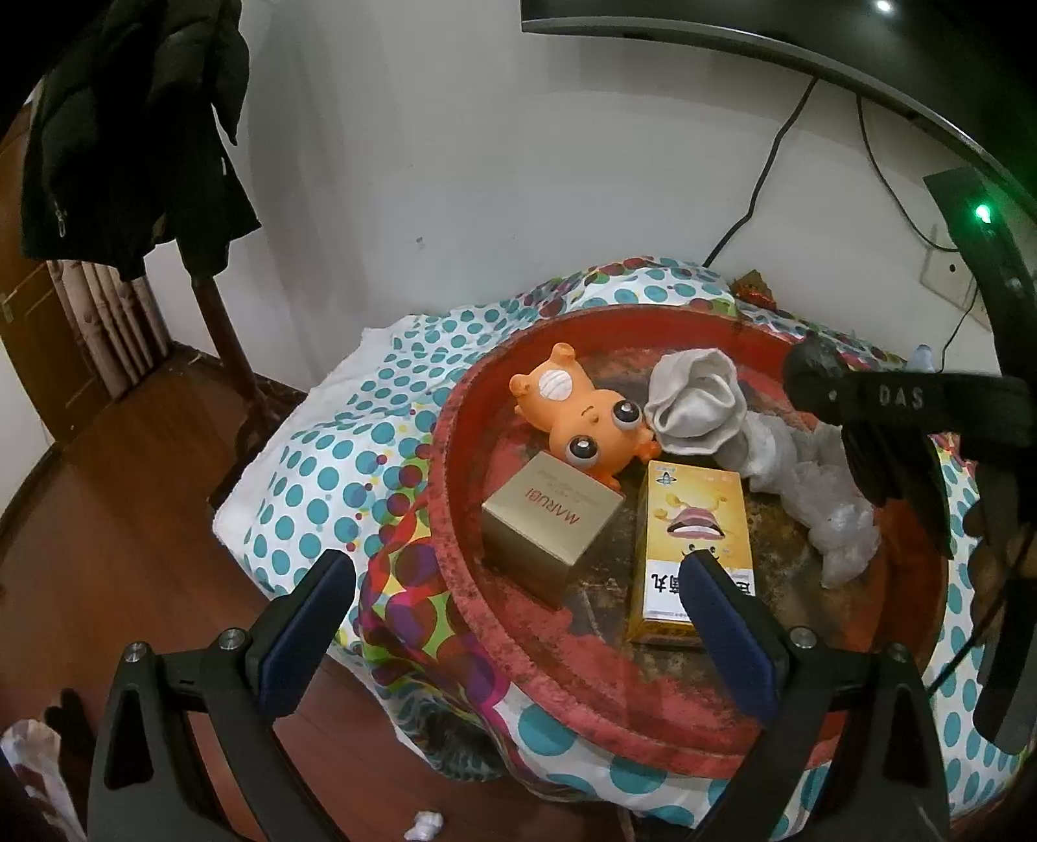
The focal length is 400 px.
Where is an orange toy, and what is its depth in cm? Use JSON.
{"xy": [595, 428], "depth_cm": 19.4}
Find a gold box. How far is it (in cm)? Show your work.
Pixel: (542, 521)
Edges: (493, 494), (588, 551)
Apparent size = √((588 − 493)² + (551 − 494)²) = 111 px
Actual size ≈ 4.4 cm
Distance = focal length × actual size ÷ apparent size = 400 × 4.4 ÷ 111 = 15.9 cm
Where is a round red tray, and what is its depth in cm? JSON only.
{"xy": [656, 706], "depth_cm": 13.1}
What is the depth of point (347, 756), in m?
0.55
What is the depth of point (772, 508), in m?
0.20
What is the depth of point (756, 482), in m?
0.20
